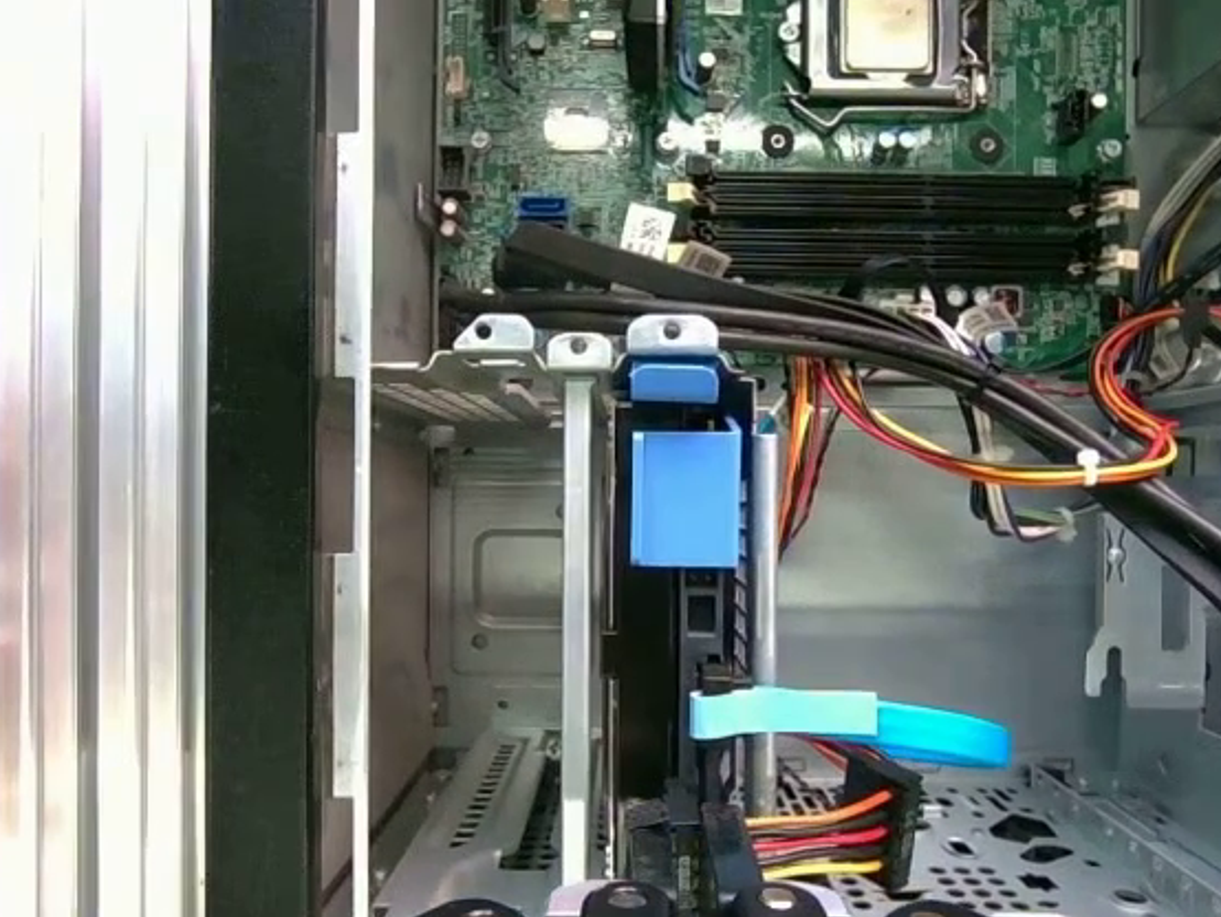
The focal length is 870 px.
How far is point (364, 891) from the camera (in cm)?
15.9
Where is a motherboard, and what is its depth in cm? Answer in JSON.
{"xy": [831, 115], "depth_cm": 30.7}
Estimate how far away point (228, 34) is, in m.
0.15
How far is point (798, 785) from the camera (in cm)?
30.5
